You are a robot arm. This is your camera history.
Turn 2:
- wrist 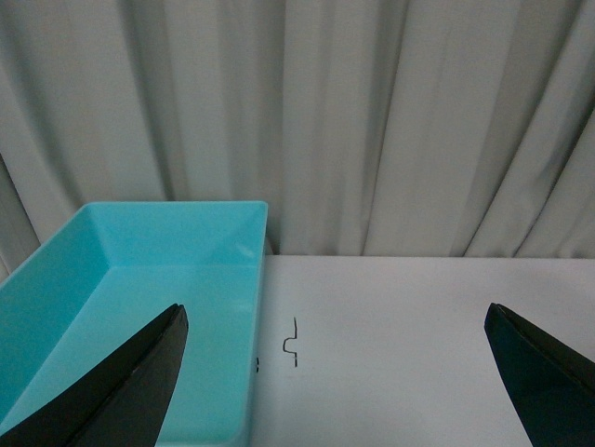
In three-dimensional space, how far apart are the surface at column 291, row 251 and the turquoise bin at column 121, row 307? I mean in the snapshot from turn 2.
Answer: ~24.4 centimeters
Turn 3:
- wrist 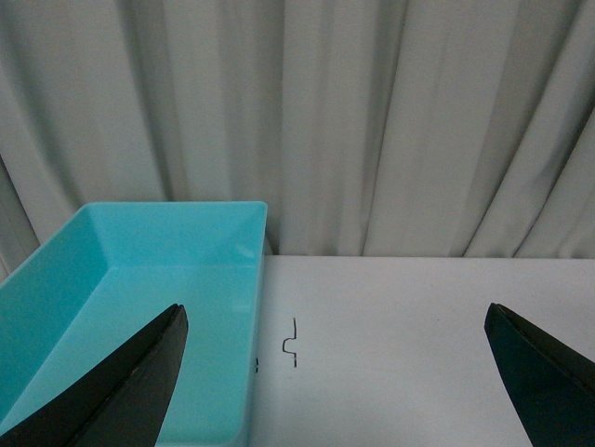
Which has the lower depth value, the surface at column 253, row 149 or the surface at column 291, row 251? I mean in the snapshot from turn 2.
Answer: the surface at column 253, row 149
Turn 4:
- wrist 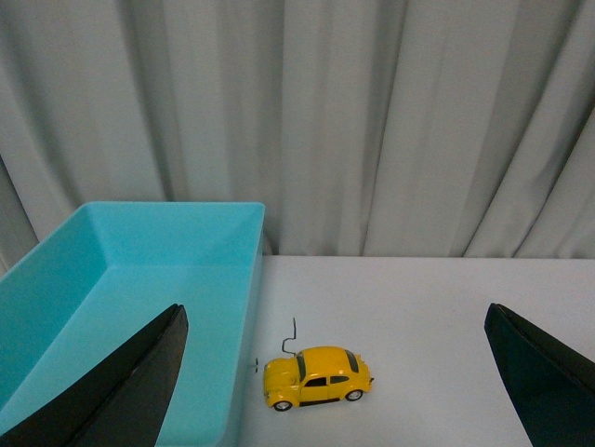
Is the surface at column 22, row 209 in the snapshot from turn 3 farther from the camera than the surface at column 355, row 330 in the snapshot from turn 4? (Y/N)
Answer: Y
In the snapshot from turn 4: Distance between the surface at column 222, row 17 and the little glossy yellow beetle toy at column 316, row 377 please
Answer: ~36.9 centimeters
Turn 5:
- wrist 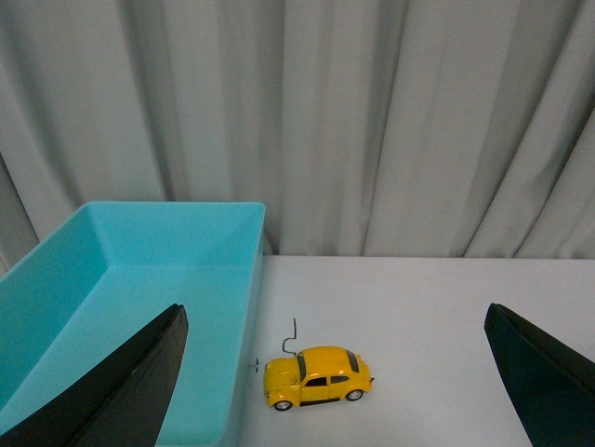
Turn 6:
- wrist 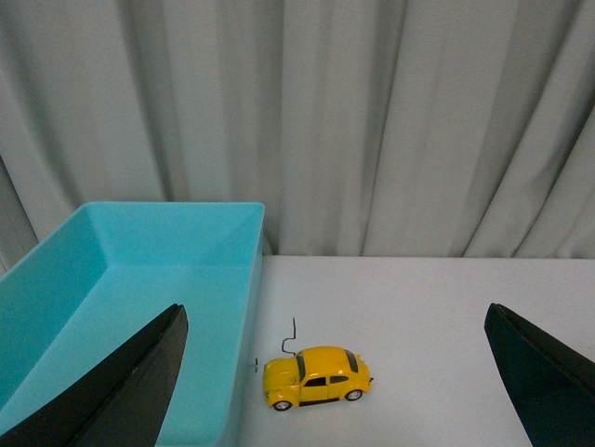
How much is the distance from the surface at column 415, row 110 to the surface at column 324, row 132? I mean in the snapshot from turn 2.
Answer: ~10.9 centimeters
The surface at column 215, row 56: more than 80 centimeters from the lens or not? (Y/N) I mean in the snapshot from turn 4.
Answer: N
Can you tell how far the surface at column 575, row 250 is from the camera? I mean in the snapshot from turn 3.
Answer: ~56.0 centimeters
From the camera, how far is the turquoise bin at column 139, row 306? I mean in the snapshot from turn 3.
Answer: ~46.5 centimeters
